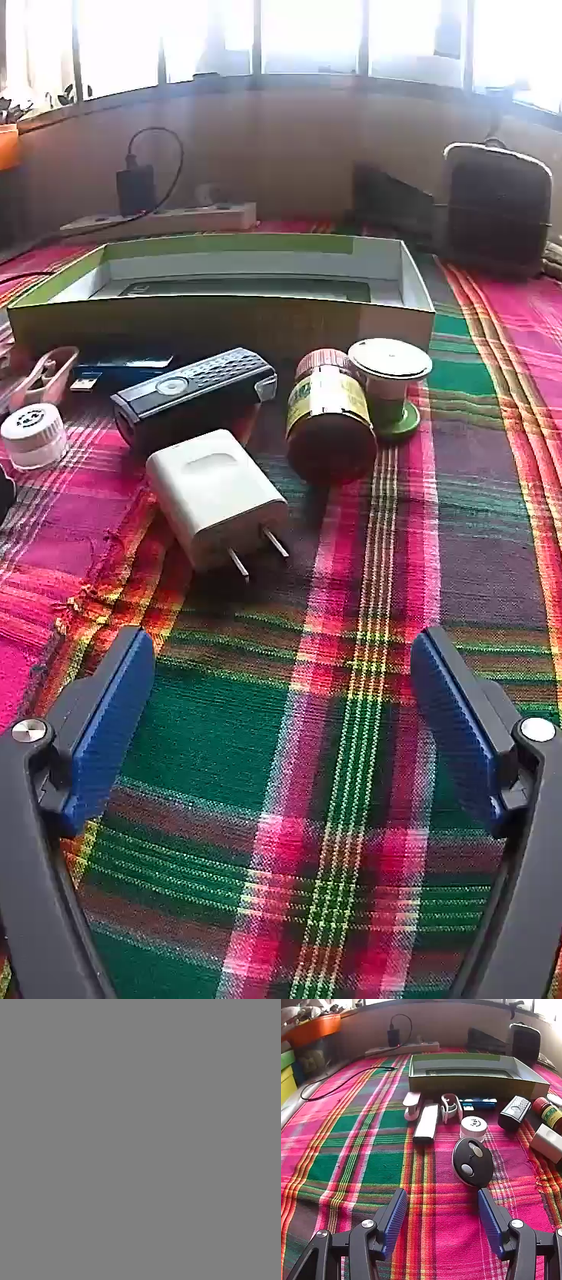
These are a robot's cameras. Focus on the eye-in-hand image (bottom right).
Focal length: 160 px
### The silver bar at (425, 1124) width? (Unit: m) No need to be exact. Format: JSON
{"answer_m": 0.02}

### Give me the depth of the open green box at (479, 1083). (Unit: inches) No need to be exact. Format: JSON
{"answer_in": 9}

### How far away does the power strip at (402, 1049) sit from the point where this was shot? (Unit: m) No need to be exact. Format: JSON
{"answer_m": 0.45}

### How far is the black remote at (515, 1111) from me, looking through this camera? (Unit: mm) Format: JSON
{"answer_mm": 172}

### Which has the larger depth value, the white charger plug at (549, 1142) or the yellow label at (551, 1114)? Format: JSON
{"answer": "yellow label"}

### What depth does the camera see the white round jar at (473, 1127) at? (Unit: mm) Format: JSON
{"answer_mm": 156}

